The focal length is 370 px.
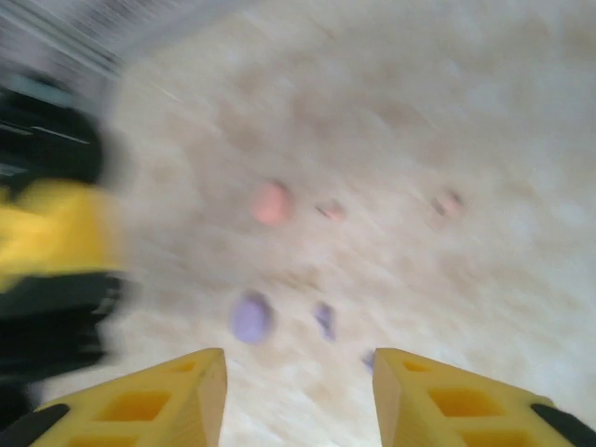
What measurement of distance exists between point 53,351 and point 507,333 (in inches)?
11.94

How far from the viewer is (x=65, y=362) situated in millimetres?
178

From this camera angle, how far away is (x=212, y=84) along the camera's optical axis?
57.1 centimetres

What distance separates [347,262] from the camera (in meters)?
0.375

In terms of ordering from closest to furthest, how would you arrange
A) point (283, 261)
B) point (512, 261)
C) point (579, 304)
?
point (579, 304) < point (512, 261) < point (283, 261)

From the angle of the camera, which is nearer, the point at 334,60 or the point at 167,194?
the point at 334,60

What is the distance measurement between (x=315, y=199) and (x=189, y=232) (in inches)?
8.24

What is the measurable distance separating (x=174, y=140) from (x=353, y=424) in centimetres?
48.6

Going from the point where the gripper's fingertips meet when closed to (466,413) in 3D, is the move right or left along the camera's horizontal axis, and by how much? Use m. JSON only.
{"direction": "right", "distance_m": 0.033}

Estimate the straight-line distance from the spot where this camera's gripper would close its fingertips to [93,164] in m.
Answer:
0.110

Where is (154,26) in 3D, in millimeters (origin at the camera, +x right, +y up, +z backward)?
(-277, 387, -698)

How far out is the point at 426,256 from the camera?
332 millimetres

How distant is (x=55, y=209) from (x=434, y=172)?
0.307 metres

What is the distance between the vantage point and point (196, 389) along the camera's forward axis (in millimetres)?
72

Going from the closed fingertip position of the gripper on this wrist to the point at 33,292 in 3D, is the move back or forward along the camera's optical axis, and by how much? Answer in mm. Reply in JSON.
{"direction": "forward", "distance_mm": 52}

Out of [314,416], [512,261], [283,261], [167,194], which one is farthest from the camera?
[167,194]

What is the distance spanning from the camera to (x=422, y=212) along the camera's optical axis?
1.127 ft

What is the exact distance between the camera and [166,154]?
601mm

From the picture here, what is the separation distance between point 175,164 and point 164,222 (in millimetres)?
94

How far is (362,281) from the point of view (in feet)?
1.186

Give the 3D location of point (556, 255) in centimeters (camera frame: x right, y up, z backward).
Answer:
(19.8, -2.2, -27.8)

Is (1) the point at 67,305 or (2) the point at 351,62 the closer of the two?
(1) the point at 67,305

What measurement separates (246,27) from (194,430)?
0.599m

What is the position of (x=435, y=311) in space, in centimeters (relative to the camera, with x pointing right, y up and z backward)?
(11.9, -7.3, -31.8)

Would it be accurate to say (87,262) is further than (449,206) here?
No

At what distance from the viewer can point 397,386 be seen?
7.5 centimetres

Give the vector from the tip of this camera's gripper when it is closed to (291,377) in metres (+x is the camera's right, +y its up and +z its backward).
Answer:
(-0.008, -0.121, -0.287)
